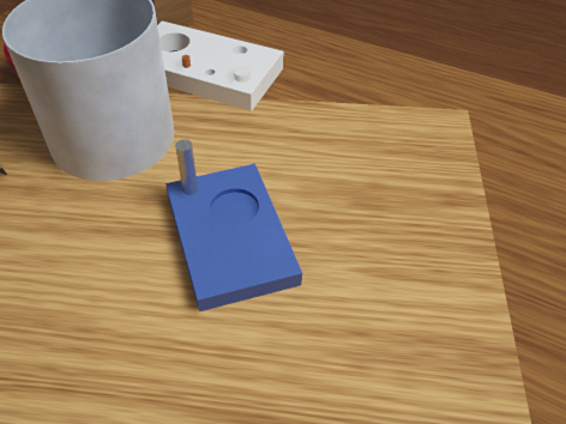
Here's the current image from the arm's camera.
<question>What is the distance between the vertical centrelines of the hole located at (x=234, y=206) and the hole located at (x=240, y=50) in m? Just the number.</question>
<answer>0.211</answer>
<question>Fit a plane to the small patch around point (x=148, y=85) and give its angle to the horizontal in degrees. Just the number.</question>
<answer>90</answer>
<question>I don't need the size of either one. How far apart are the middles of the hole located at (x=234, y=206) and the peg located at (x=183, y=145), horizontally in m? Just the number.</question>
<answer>0.041</answer>
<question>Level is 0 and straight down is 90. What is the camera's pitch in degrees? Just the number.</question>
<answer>49</answer>
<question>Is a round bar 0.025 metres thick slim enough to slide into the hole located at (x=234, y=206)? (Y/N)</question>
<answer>Y.</answer>
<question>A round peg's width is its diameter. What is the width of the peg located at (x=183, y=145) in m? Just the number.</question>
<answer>0.013</answer>
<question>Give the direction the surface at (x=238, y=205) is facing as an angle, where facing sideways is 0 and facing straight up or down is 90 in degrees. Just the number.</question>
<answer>90</answer>
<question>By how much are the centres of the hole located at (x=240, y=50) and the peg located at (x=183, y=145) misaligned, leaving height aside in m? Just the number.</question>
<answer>0.196</answer>
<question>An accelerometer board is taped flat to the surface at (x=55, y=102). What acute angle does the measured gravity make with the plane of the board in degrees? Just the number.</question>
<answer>0</answer>
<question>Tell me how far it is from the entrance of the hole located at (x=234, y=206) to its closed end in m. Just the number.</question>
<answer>0.005</answer>
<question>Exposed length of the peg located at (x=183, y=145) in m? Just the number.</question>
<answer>0.049</answer>
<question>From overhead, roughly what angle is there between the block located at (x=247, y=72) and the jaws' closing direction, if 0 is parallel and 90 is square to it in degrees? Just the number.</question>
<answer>28</answer>
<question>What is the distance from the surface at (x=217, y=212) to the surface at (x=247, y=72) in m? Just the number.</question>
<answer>0.167</answer>
